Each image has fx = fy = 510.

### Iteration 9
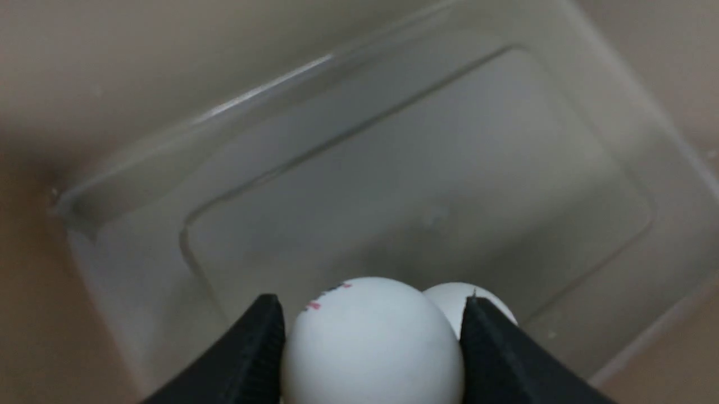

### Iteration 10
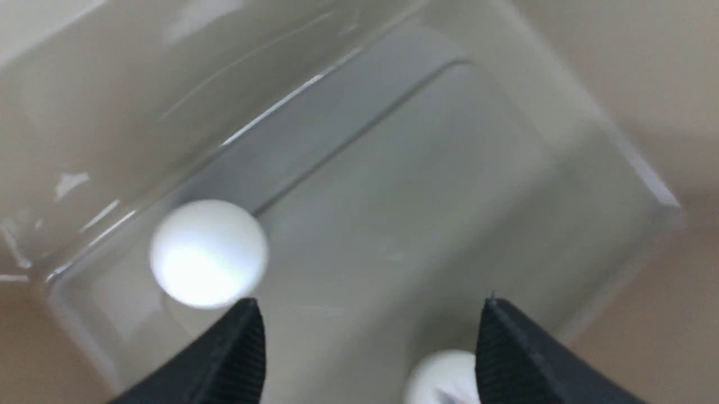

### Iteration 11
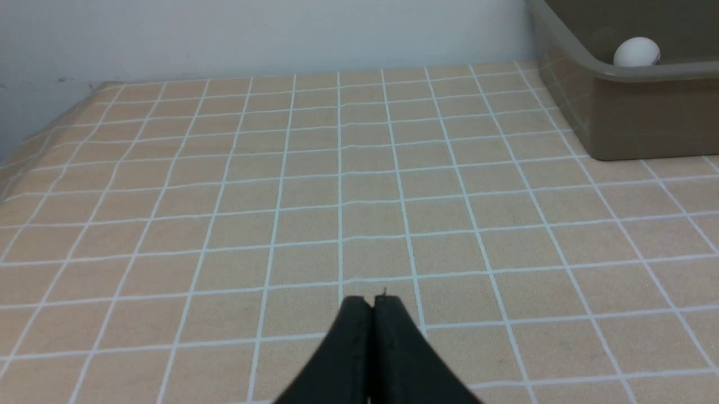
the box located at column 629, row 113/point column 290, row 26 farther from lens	point column 290, row 26
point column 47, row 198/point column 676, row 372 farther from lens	point column 47, row 198
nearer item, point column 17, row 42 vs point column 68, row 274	point column 68, row 274
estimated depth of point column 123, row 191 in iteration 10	8.0 inches
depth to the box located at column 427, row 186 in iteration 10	9.4 inches
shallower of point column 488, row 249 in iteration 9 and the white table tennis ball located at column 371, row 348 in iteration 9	the white table tennis ball located at column 371, row 348 in iteration 9
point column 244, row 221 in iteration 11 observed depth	14.8 inches
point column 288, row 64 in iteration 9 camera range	7.9 inches
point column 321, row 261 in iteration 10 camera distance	8.8 inches
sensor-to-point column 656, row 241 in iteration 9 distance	8.6 inches
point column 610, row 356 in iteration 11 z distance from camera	10.6 inches
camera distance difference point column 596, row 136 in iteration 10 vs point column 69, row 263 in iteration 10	1.9 inches
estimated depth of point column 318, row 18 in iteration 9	7.4 inches
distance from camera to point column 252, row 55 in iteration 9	7.3 inches
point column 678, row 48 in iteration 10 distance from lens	8.2 inches
